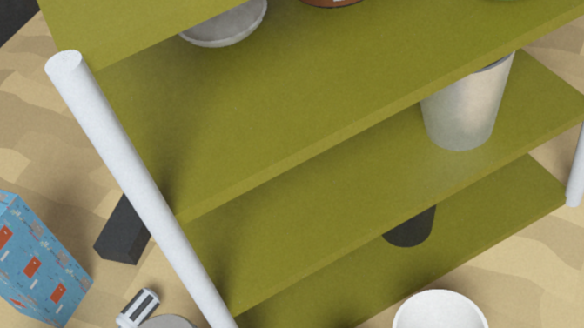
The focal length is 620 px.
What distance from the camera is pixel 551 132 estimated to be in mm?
561

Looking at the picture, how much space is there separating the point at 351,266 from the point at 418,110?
0.599 feet

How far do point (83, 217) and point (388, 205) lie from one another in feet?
1.421

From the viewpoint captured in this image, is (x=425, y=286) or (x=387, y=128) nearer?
(x=387, y=128)

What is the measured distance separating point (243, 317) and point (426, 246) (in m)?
0.207

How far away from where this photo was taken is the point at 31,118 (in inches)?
36.99

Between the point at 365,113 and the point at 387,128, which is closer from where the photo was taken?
the point at 365,113

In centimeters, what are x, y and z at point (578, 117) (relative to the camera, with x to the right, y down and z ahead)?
(26.1, -4.3, 56.5)

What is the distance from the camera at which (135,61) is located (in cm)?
51.2

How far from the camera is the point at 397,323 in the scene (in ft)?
1.739

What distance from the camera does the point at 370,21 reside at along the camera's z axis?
489 millimetres

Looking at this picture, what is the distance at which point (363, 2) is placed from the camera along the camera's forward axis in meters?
0.506

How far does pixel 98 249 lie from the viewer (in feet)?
2.384

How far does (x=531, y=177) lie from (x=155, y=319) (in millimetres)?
438

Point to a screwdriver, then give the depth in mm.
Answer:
(126,324), 655 mm

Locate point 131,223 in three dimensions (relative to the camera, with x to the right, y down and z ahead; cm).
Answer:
(-19.0, 7.0, 73.9)

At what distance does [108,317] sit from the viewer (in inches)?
27.33

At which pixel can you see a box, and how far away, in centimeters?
(12, 252), 60.6 centimeters
